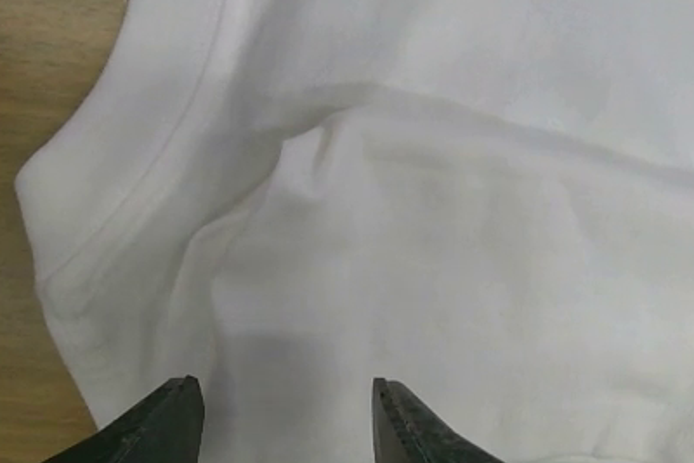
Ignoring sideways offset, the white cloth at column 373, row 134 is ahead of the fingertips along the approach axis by 59 mm.
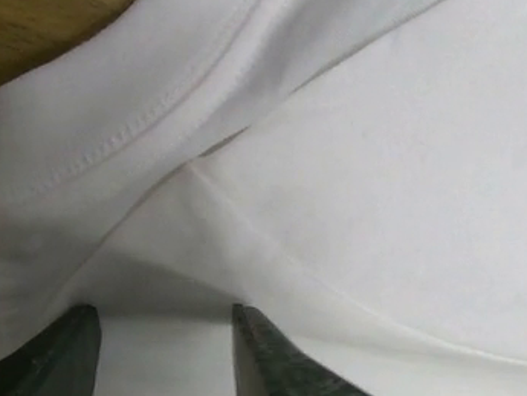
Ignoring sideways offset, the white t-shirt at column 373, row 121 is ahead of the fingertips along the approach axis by 39 mm.
